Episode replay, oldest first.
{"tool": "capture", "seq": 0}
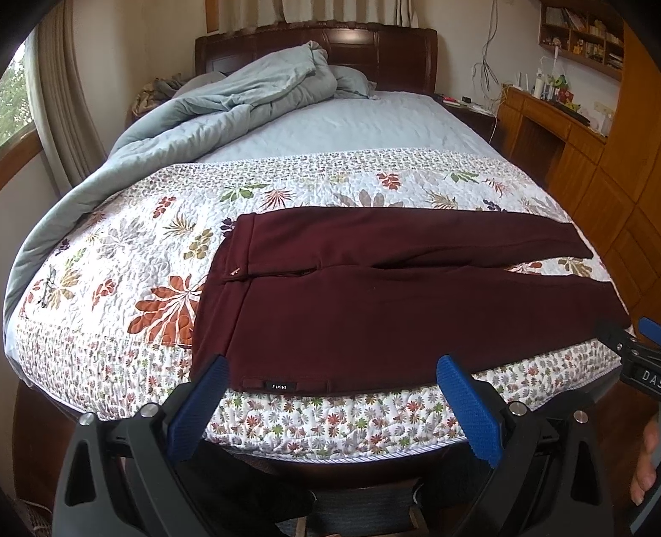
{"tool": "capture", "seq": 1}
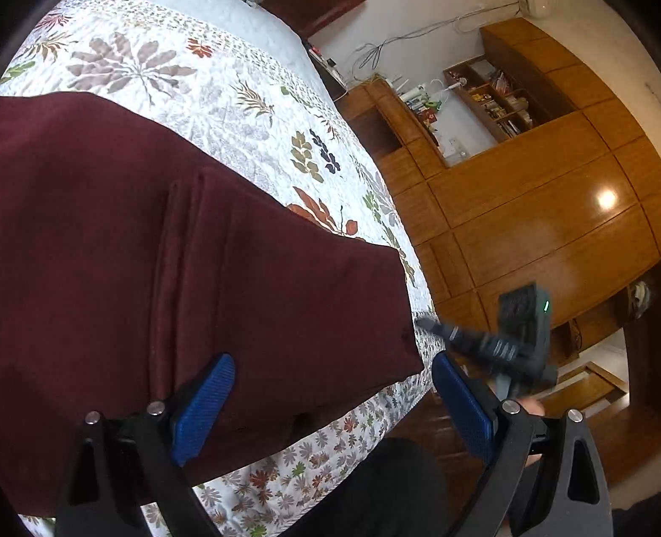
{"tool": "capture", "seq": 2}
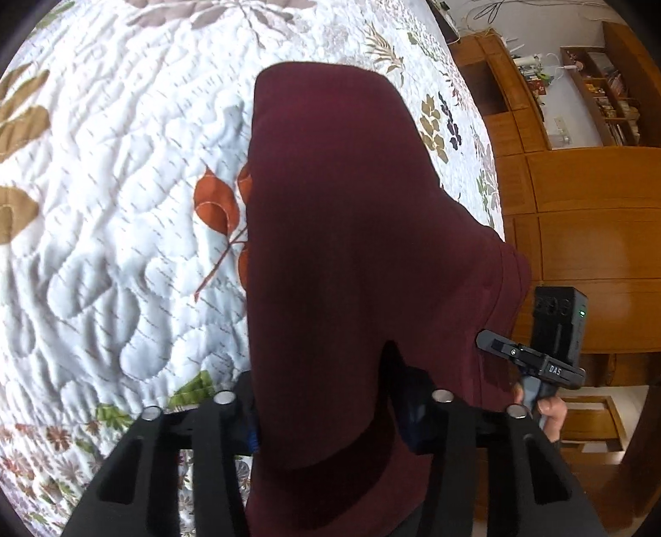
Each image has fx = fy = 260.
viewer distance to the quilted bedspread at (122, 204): 2.9 in.
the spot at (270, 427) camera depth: 3.0 in.
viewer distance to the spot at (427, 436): 2.6 in.
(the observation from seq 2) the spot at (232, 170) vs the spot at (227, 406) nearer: The spot at (227, 406).
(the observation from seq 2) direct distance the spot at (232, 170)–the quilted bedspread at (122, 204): 2.1 in.
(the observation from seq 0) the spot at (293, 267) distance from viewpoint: 15.8 in.
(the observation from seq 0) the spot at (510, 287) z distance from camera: 14.4 in.
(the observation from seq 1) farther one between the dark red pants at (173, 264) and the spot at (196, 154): The spot at (196, 154).
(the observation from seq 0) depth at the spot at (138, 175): 25.2 in.
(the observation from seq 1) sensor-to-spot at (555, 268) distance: 40.7 in.
